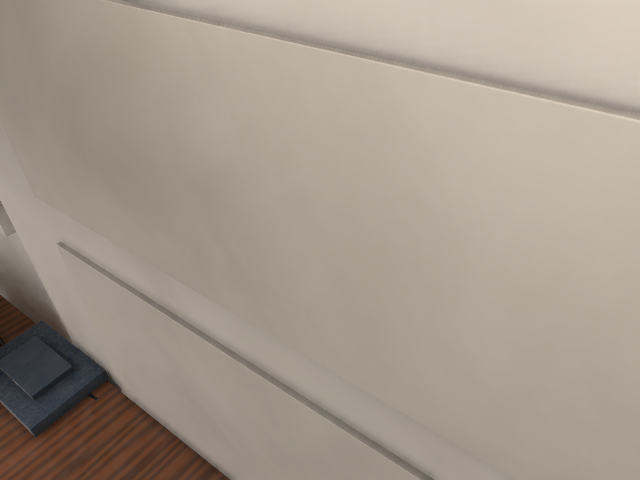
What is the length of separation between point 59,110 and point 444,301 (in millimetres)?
695

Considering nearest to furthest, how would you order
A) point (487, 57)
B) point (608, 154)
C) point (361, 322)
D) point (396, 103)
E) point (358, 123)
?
point (608, 154)
point (487, 57)
point (396, 103)
point (358, 123)
point (361, 322)

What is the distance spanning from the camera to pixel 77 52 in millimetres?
674

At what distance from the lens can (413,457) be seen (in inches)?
29.01

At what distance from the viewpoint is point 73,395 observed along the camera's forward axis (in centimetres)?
151.5

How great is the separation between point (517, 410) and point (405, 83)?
37.4cm

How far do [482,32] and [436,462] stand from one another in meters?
0.597

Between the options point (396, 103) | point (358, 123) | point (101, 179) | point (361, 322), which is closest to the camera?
point (396, 103)

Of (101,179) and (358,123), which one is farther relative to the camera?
(101,179)

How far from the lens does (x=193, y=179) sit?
66.9cm

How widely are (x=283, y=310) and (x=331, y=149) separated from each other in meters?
0.303

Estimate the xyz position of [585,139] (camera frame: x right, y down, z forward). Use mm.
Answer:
(191, -72, 344)

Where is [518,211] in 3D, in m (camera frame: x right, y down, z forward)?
(0.167, -0.024, 0.404)

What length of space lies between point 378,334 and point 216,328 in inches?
16.31

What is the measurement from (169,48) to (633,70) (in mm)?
464

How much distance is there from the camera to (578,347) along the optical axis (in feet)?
1.442

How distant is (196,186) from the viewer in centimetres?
67.4

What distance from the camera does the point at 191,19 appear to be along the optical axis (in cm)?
51.2

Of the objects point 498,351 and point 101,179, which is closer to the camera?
point 498,351

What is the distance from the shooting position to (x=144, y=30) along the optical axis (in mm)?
565

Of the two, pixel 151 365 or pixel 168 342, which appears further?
pixel 151 365

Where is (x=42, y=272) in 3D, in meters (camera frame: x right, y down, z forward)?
(-0.832, 0.097, 1.436)

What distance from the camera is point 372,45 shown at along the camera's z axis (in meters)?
0.417
